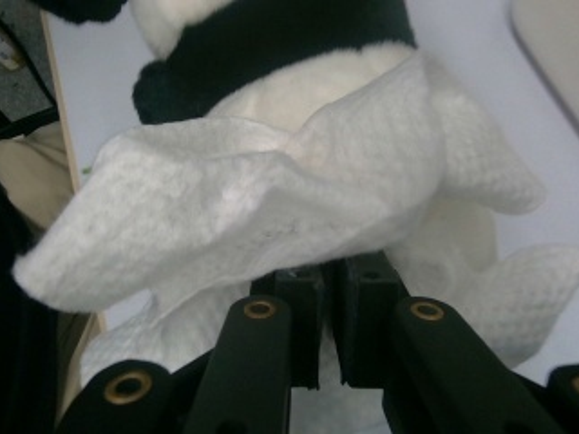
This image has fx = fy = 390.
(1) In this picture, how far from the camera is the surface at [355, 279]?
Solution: The camera is 3.0 inches from the surface at [355, 279].
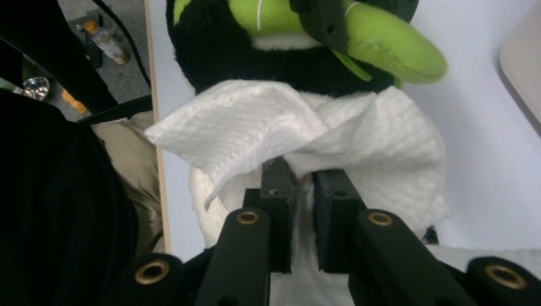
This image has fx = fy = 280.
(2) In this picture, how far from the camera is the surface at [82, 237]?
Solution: The camera is 11.3 inches from the surface at [82, 237].
